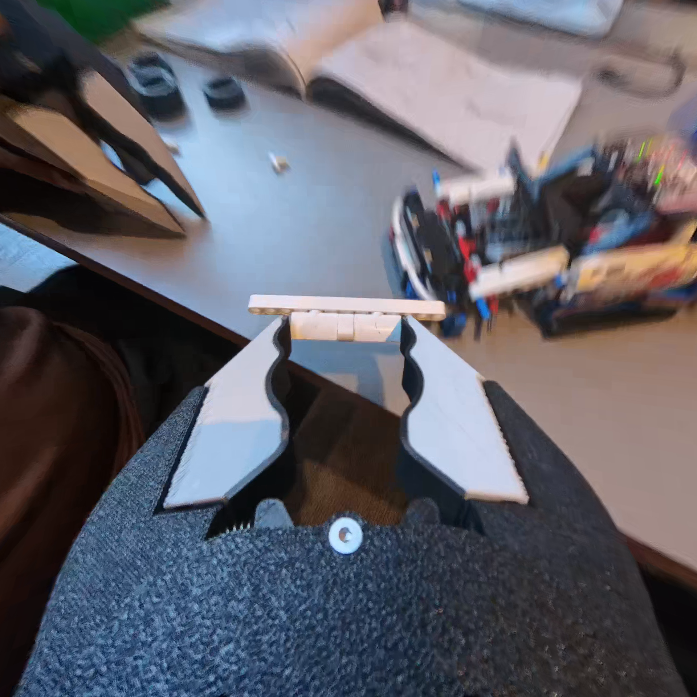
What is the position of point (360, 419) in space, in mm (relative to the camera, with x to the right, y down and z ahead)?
(36, 212, 872)

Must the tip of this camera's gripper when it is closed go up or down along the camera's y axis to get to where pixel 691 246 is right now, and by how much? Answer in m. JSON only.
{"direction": "up", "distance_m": 0.050}

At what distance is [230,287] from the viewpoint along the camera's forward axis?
0.226 metres

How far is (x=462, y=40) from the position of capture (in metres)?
0.390

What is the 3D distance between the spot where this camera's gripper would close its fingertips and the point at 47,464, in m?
0.223

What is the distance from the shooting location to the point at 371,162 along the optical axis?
0.944 ft

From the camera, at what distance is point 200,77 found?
0.343 m

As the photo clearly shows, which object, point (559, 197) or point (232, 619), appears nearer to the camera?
point (232, 619)

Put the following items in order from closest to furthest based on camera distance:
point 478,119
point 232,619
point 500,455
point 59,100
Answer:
point 232,619, point 500,455, point 59,100, point 478,119

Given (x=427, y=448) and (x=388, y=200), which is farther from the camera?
(x=388, y=200)

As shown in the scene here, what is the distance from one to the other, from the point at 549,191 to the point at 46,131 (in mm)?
331

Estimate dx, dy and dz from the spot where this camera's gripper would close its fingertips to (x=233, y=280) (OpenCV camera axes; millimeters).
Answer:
(-90, -39, 76)

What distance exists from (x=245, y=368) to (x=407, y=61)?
435 millimetres

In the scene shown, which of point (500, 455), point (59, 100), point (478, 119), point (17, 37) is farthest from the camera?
point (478, 119)

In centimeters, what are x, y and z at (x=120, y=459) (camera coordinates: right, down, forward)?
(-19.2, 9.4, 24.6)

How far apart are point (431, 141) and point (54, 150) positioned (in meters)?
0.295

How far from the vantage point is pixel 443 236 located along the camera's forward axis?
200mm

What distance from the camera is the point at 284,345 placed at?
0.394 ft

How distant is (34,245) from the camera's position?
3.615 ft

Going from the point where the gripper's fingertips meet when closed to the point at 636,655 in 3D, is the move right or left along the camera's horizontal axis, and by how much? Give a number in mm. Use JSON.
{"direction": "right", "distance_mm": 42}

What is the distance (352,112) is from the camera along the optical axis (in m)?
0.320

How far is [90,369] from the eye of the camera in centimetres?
26.1

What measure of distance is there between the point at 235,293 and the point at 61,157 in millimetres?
131

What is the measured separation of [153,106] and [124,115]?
0.412 ft

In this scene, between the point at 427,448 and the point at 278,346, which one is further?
the point at 278,346

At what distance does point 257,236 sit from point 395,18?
37.8cm

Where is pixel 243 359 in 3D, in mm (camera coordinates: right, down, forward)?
(-37, 4, 103)
